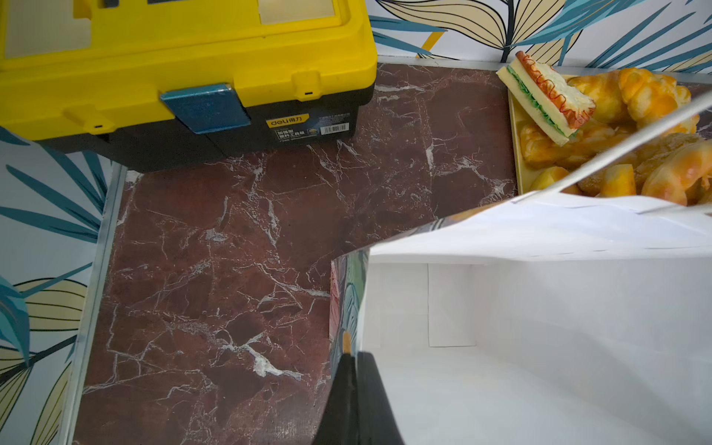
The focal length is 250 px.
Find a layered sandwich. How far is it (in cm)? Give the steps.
Pixel: (557, 105)
Endpoints: (513, 60), (579, 127)
Apparent span = √((579 - 513)² + (127 - 60)²) = 94 px
Actual span ≈ 14.0 cm
Depth = focal length × actual span / apparent span = 250 × 14.0 / 94 = 37.2 cm
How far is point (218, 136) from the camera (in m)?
0.314
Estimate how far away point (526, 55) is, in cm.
38.6
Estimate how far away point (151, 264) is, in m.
0.351
